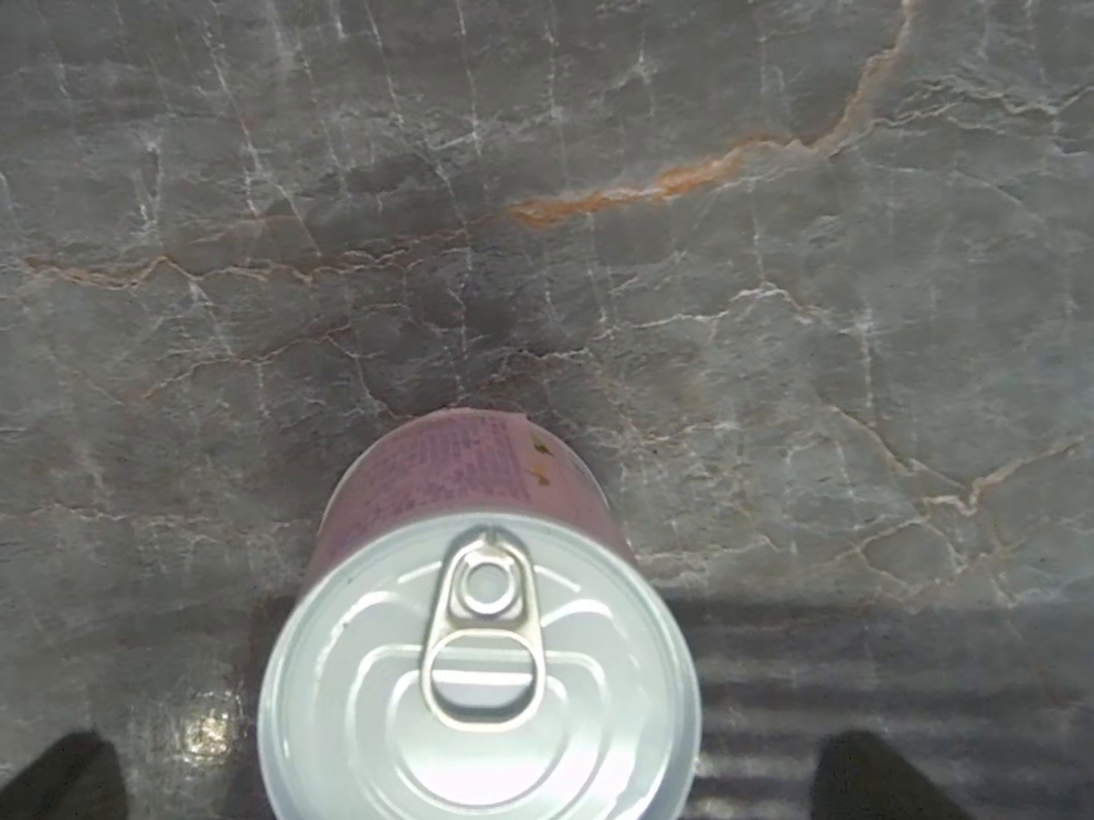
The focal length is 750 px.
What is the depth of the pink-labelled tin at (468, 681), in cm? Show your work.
Physical size ~ 7.3 cm
Edges: (269, 792), (646, 583)
Apparent size = sqrt((646 - 269)**2 + (792 - 583)**2) = 431 px
Depth = focal length * physical size / apparent size = 750 * 7.3 / 431 = 12.7 cm
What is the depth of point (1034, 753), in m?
0.20
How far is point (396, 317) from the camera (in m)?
0.17
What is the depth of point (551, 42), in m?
0.17
